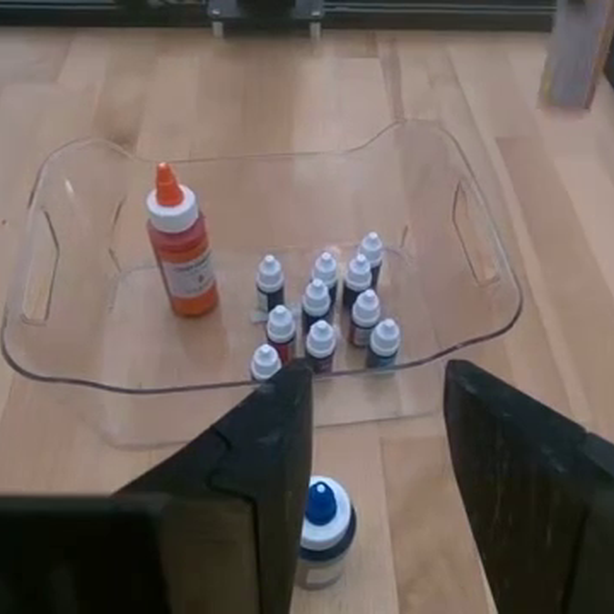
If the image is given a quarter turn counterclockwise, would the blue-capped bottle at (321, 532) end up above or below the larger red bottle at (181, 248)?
above
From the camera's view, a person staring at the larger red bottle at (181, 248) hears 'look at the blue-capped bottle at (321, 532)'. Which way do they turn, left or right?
right
